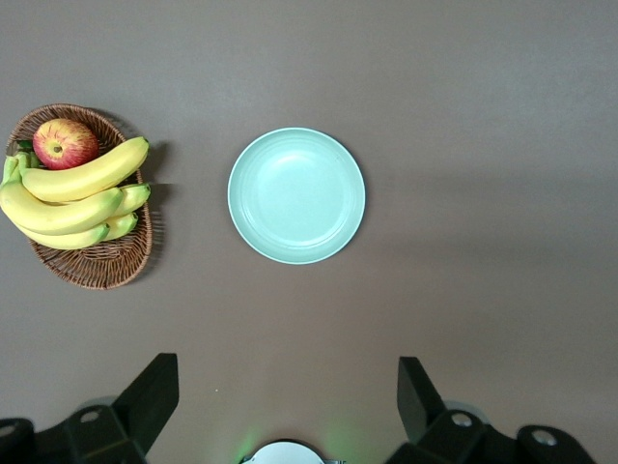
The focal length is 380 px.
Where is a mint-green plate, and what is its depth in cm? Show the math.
Position in the image: (294, 188)
Edge pixels: (228, 196), (364, 196)
Apparent size = 364 - 228 = 136 px
Physical size ≈ 19.7 cm
Depth = focal length · physical size / apparent size = 380 · 19.7 / 136 = 55.0 cm
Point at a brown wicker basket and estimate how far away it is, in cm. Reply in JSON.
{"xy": [108, 265], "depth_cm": 60.3}
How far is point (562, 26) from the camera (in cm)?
48.1
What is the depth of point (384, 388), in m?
0.640
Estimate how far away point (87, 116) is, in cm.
52.4
